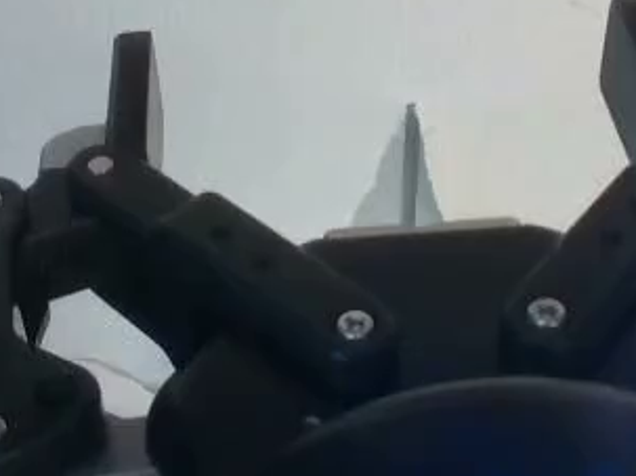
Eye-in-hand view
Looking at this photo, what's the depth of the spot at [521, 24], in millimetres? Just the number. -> 664
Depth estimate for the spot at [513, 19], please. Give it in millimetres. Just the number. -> 662
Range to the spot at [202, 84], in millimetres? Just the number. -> 683
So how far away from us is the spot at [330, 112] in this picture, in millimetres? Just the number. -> 703
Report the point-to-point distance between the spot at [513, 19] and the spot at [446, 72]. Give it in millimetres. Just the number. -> 46
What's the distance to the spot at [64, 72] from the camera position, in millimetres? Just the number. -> 671
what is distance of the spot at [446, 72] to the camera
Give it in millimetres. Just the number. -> 685
